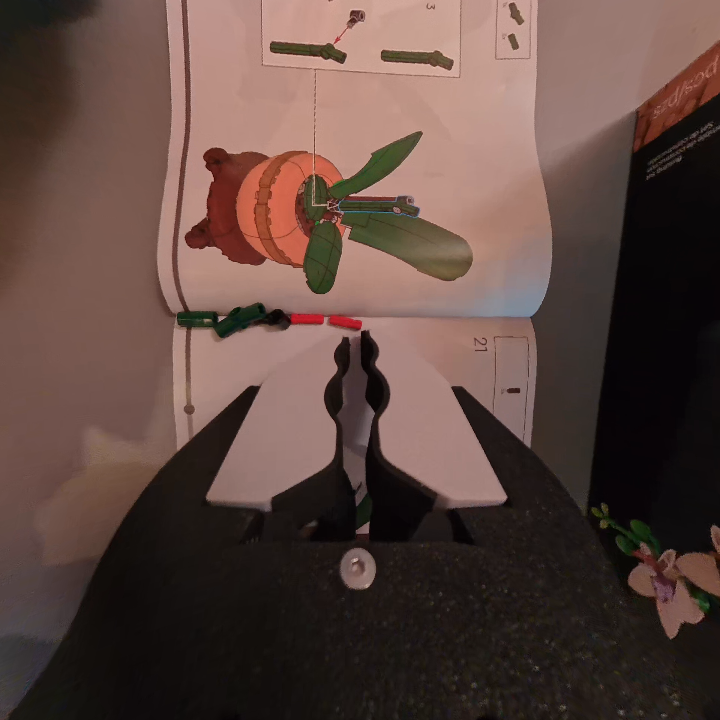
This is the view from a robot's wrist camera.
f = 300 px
**Question:** Compute the depth of the spot at pixel <132, 153> in camera coordinates.
1. 30.8 cm
2. 6.5 cm
3. 3.0 cm
4. 14.2 cm
**Answer:** 4

**Question:** Can you tell if the instruction booklet @ <389, 109> is more than 6 cm away from the camera?
1. No
2. Yes
**Answer:** 2

**Question:** What's the spatial distance between the spot at pixel <132, 153> and the spot at pixel <83, 177>?
1. 2.5 cm
2. 5.4 cm
**Answer:** 1

**Question:** Camera-to-spot at pixel <36, 592> range?
1. 30.6 cm
2. 14.5 cm
**Answer:** 2

**Question:** Give me the range from the camera to the spot at pixel <633, 438>.
1. 1.6 cm
2. 3.3 cm
3. 6.7 cm
4. 13.9 cm
**Answer:** 4

**Question:** I need to know: is the spot at pixel <14, 0> over 10 cm from the camera?
1. Yes
2. No
**Answer:** 1

